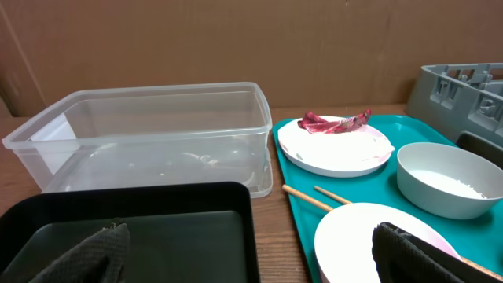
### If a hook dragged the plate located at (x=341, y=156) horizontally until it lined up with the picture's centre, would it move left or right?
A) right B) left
B)

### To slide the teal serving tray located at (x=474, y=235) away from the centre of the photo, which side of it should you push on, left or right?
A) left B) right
A)

